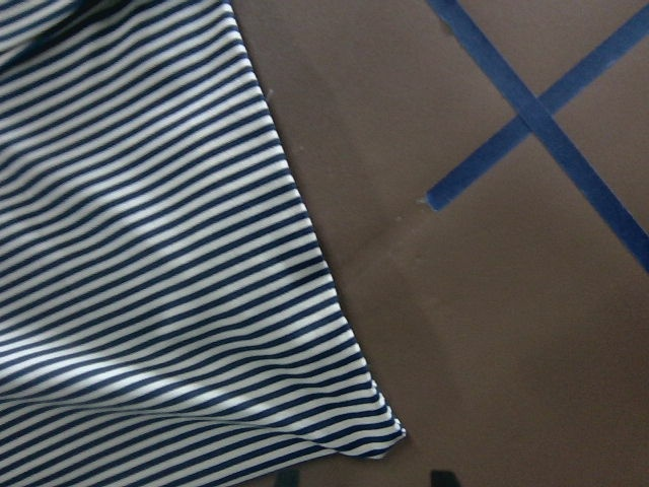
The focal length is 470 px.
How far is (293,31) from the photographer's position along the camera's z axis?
0.678 ft

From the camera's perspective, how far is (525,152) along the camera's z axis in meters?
0.204

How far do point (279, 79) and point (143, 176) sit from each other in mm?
75

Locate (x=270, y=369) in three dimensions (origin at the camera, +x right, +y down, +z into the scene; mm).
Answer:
(-25, 59, 215)

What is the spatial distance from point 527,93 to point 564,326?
103mm

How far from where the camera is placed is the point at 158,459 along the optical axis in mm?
220

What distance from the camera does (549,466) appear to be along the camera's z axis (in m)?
0.211

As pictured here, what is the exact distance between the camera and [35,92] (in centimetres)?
21.3

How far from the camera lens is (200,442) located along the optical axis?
0.717ft

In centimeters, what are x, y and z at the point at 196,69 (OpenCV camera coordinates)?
(-5.8, -7.7, 21.0)

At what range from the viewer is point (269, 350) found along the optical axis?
213 mm

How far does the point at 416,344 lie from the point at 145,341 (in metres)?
0.124

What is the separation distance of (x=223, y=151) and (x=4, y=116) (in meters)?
0.103

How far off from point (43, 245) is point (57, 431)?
0.292ft

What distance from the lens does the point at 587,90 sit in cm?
20.1

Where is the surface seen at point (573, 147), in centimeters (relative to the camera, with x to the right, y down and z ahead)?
(10.7, -4.1, 20.2)

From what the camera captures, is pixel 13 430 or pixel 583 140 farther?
pixel 13 430

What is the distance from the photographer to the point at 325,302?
0.211 m

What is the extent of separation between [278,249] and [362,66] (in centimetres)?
8.9
